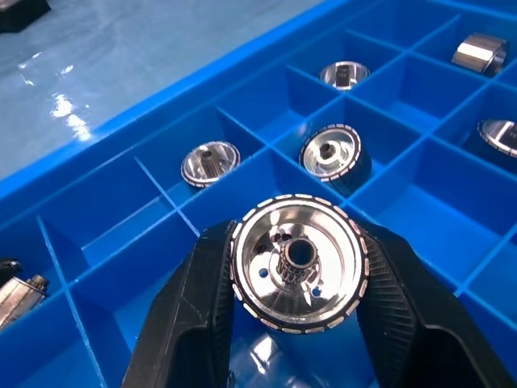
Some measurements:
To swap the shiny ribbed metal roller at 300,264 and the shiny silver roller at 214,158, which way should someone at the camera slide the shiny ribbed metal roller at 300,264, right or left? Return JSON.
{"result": "left"}
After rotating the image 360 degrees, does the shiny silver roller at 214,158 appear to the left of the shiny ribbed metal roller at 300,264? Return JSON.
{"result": "yes"}
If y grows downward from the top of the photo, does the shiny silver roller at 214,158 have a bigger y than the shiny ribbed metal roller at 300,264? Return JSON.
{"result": "no"}
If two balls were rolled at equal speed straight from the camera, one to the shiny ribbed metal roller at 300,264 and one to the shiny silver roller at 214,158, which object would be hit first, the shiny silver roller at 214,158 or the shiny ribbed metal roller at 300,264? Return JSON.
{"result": "the shiny ribbed metal roller"}
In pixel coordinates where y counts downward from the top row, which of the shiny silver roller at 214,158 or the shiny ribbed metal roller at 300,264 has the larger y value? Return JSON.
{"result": "the shiny ribbed metal roller"}
